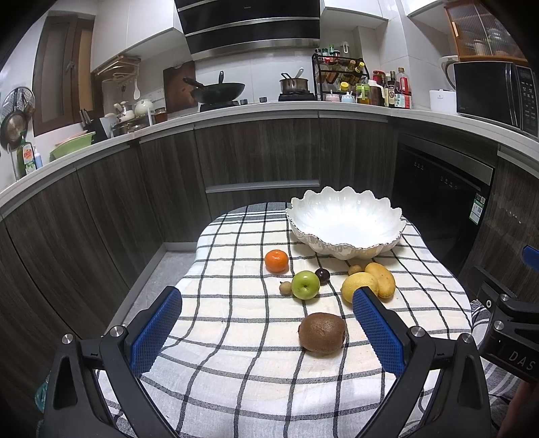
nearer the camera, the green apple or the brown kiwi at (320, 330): The brown kiwi
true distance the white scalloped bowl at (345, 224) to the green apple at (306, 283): 27.3 centimeters
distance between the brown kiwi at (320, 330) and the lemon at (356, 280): 10.8 centimeters
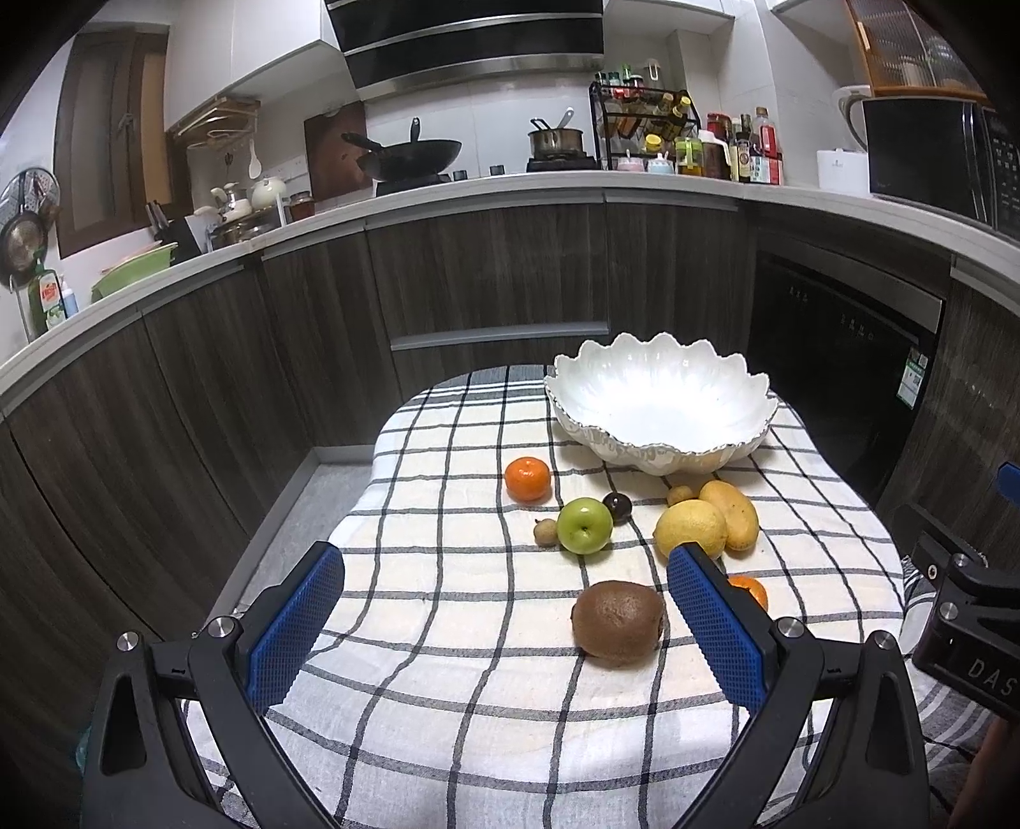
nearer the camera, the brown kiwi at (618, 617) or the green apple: The brown kiwi
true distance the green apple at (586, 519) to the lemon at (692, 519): 8.8 centimeters
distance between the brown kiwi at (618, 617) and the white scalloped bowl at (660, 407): 35.4 centimeters
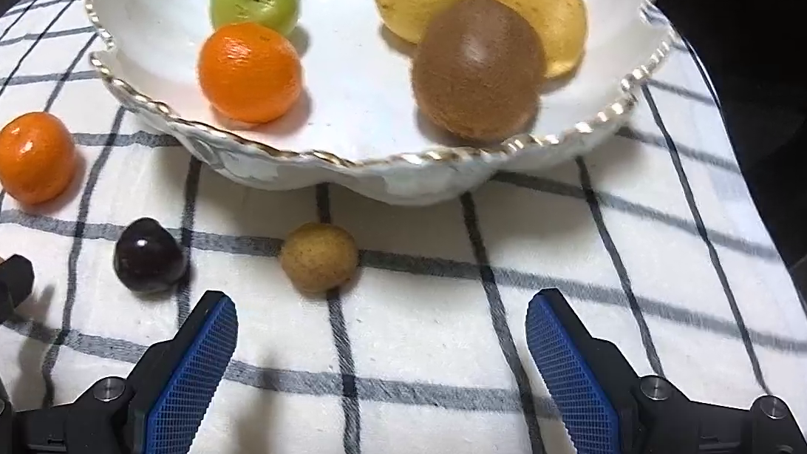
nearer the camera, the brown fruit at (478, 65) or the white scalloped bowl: The brown fruit
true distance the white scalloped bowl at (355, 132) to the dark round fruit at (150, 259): 10.4 centimeters
